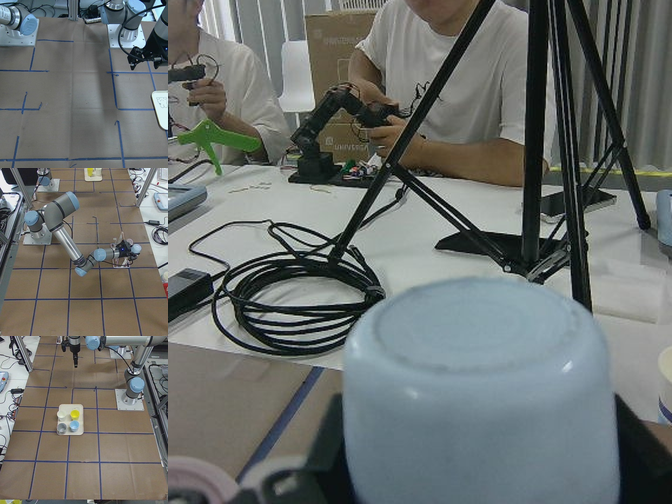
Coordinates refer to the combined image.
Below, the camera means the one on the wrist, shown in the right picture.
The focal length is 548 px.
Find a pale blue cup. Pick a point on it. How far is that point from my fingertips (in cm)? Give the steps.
Where the fingertips would meet: at (474, 418), depth ≈ 16.0 cm
Pale blue cup: at (476, 391), depth ≈ 9.5 cm
Ahead = object depth - fingertip depth = 9.5 - 16.0 = -6.5 cm
Right of the fingertips ≈ -0.4 cm
Down from the fingertips ≈ -2.8 cm
Straight-line distance = √(ahead² + right² + down²) = √((-6.5)² + (-0.4)² + (-2.8)²) = 7.1 cm
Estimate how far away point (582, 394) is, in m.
0.101
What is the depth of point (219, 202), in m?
1.040
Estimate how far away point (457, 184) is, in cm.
110.8
